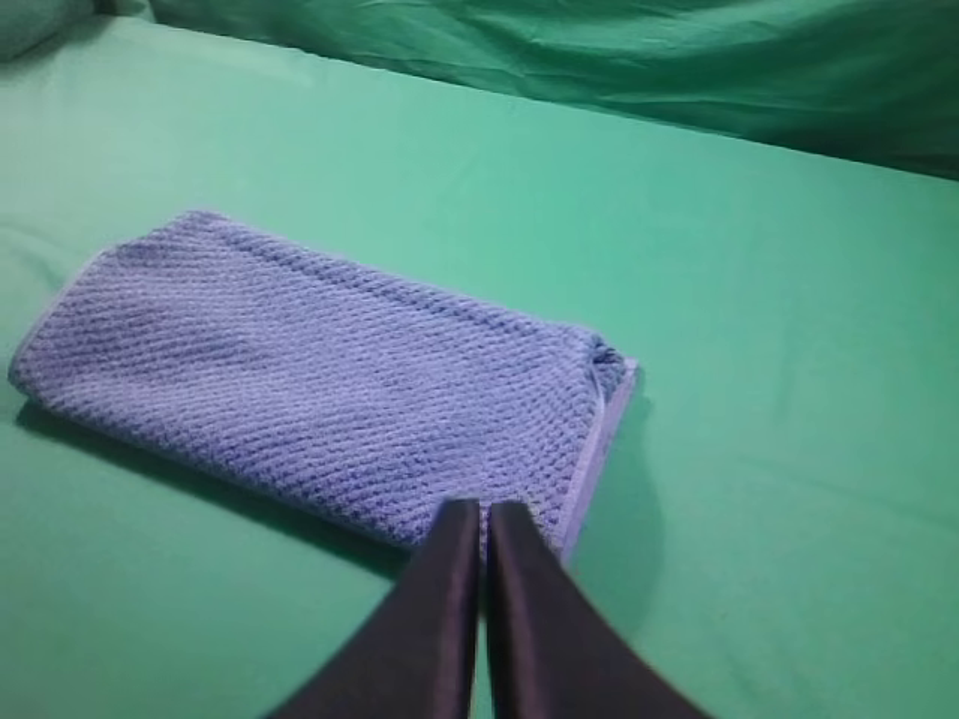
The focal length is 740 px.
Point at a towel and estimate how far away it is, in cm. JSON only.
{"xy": [364, 396], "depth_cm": 48.3}
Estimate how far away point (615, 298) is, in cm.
56.4
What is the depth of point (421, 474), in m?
0.438
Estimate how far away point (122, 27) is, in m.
0.929
